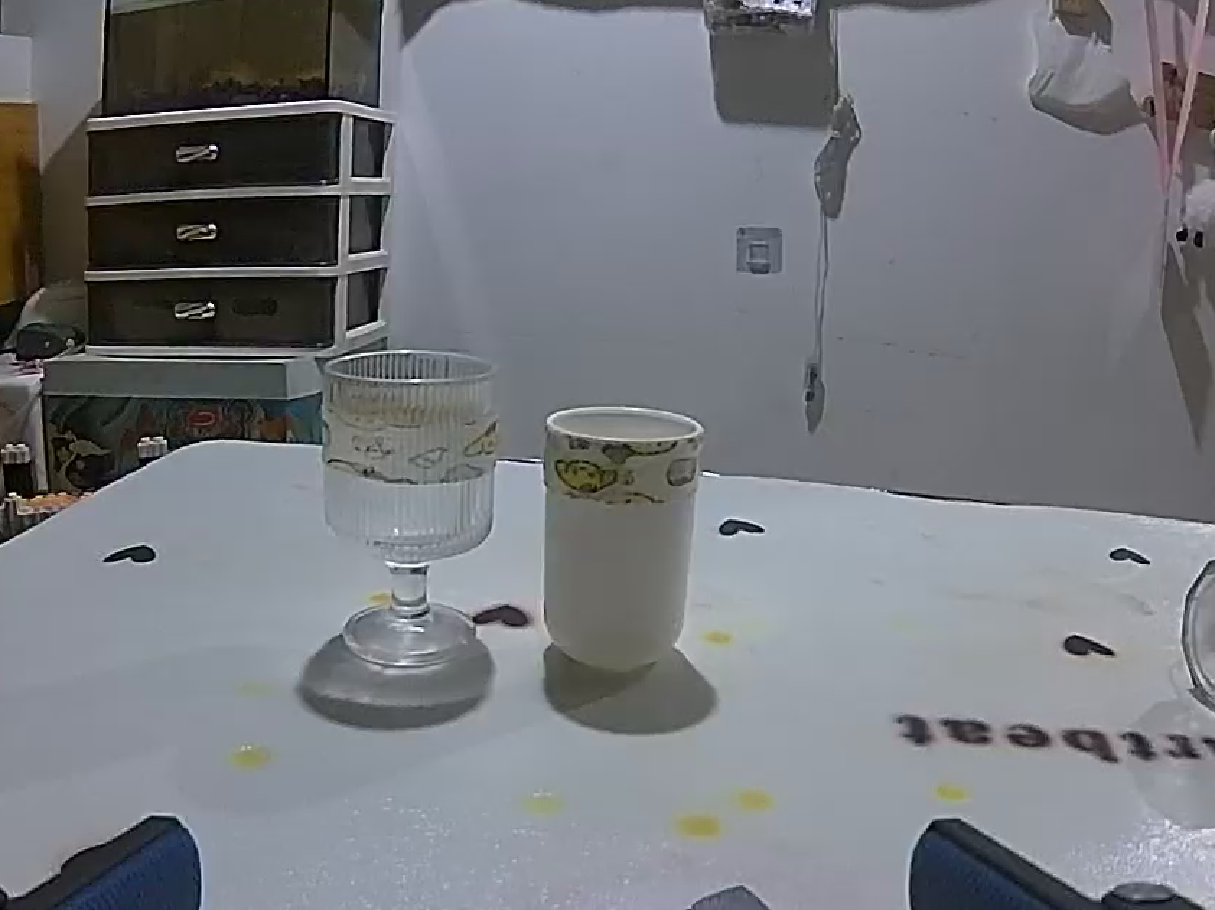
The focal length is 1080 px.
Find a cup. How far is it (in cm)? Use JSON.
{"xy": [616, 470], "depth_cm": 40.5}
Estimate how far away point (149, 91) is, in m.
1.11
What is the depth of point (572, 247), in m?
1.28
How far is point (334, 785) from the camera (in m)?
0.36
